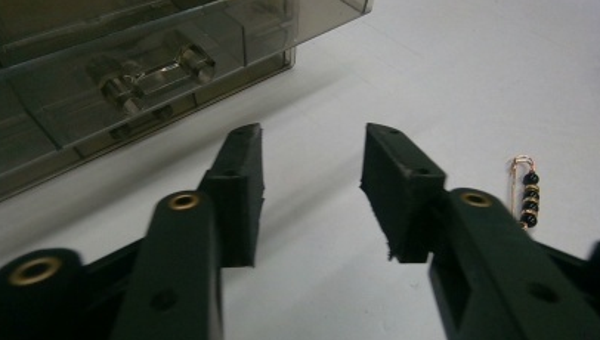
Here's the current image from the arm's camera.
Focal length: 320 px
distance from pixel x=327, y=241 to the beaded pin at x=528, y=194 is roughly 119 mm
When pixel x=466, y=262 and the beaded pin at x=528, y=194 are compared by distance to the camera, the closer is pixel x=466, y=262.
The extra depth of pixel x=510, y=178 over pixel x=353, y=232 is 28 mm.
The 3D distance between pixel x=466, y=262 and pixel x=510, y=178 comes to 160 mm.
